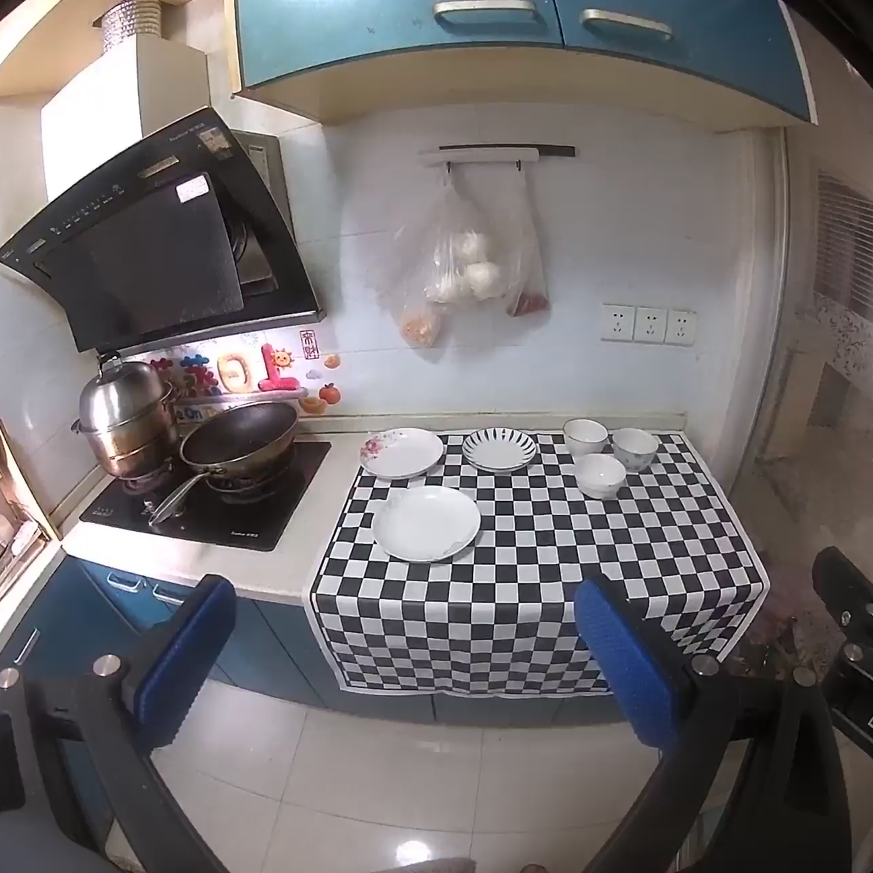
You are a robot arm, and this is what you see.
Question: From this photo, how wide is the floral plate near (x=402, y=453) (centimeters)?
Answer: 21.1 cm

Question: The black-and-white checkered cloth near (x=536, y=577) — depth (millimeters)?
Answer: 696 mm

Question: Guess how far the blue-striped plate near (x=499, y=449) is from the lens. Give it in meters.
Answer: 1.023 m

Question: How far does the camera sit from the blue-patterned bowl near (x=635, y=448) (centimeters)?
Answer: 90.7 cm

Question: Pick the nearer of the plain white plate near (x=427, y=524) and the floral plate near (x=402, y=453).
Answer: The plain white plate

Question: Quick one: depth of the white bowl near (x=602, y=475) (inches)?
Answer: 33.8 in

